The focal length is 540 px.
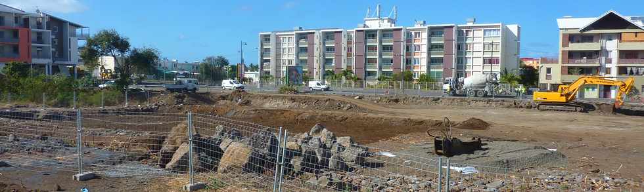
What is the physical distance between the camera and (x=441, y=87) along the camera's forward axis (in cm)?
7038

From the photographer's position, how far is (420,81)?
7662 cm

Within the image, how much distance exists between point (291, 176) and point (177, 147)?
9.92 ft

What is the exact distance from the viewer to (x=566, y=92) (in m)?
36.3

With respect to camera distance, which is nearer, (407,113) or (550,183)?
(550,183)

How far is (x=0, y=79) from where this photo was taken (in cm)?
3416

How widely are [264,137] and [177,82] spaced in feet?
157

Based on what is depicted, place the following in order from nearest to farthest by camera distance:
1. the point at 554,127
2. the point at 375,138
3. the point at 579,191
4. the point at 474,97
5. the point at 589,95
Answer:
the point at 579,191 < the point at 375,138 < the point at 554,127 < the point at 474,97 < the point at 589,95

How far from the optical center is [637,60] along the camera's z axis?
6269 cm

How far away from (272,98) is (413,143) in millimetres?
27625

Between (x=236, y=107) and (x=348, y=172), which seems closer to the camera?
(x=348, y=172)

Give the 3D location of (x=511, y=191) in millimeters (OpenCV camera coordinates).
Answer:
(3544, 1781, 10094)

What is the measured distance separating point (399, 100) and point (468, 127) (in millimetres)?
19755

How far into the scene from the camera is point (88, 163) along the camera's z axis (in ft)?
39.5

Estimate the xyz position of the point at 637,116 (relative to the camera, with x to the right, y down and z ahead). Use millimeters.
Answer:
(20085, 1338, 34344)

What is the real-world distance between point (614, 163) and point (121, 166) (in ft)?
43.2

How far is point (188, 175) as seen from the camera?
33.7 feet

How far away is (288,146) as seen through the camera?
42.8 feet

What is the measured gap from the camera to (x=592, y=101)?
42.9 m

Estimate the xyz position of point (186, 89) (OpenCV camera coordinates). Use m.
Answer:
(-14.06, -0.68, 56.22)

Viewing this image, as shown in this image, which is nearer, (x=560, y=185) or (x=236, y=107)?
(x=560, y=185)

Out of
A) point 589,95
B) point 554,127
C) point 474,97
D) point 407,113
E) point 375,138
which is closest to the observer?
point 375,138

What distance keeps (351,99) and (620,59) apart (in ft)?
126
